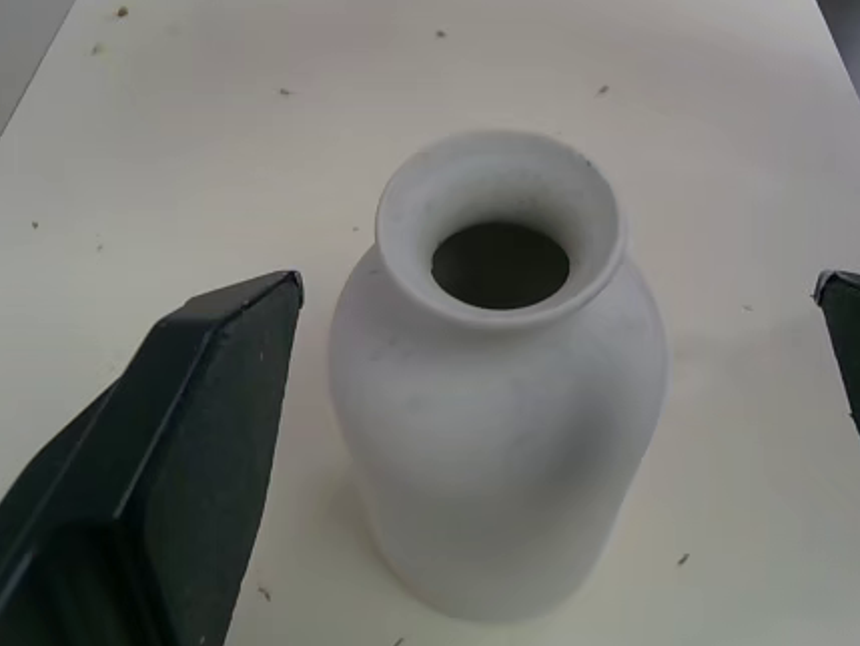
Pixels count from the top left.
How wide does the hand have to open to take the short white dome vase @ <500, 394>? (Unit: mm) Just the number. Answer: 72
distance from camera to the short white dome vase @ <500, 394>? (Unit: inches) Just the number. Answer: 5.6
